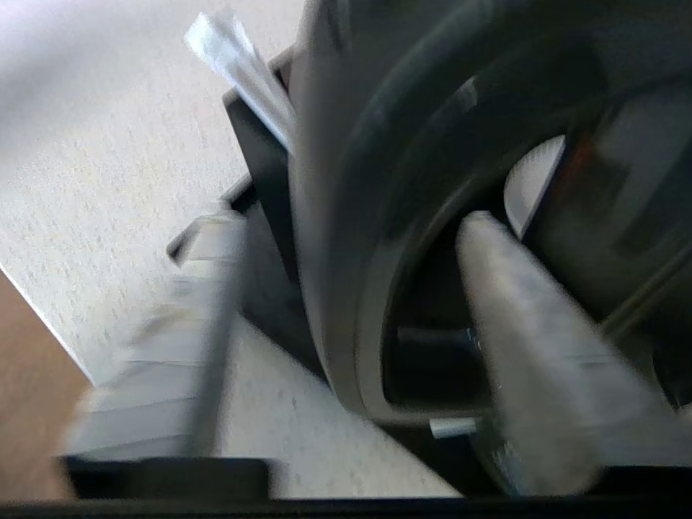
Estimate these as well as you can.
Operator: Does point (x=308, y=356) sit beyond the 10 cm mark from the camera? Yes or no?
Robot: Yes
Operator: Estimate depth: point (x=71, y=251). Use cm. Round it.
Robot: 31 cm
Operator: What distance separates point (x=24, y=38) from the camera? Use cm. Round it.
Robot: 45 cm
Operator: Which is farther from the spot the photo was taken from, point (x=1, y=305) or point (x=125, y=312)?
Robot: Point (x=1, y=305)
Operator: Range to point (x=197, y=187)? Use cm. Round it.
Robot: 33 cm
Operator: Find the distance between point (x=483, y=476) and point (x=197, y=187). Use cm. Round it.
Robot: 26 cm
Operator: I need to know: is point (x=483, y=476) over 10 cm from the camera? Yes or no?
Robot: Yes
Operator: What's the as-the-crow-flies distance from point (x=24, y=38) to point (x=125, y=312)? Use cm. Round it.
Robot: 36 cm
